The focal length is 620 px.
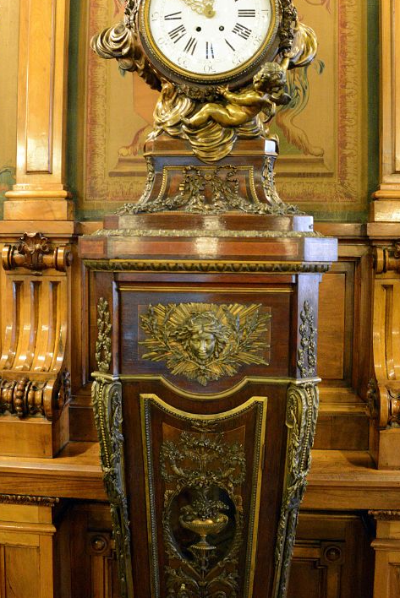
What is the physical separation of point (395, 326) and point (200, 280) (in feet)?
2.92

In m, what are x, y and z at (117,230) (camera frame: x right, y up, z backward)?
(-0.20, 0.17, -1.52)

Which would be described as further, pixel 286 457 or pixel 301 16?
pixel 301 16

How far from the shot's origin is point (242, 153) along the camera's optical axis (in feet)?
5.15

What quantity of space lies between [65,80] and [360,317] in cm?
133

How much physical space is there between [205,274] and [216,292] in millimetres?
51

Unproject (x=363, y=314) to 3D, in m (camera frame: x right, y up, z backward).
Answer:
(0.56, -0.05, -2.17)

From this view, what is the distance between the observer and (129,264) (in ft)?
4.81

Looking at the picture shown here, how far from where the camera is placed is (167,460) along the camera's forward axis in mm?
1558

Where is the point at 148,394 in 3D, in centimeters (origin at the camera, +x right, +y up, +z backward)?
(-13, -23, -153)

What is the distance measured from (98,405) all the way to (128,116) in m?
1.14

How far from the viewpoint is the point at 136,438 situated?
5.12 feet

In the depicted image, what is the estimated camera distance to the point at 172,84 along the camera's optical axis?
1.61 meters

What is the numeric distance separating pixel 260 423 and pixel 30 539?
1.02 metres

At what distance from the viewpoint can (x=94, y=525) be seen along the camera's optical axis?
7.49 ft

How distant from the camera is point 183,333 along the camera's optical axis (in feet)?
4.88

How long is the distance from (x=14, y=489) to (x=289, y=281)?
3.90 ft

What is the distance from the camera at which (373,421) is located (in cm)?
206

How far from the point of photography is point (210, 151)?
5.15ft

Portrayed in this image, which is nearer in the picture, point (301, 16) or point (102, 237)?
point (102, 237)

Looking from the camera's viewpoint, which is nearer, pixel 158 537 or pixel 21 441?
pixel 158 537
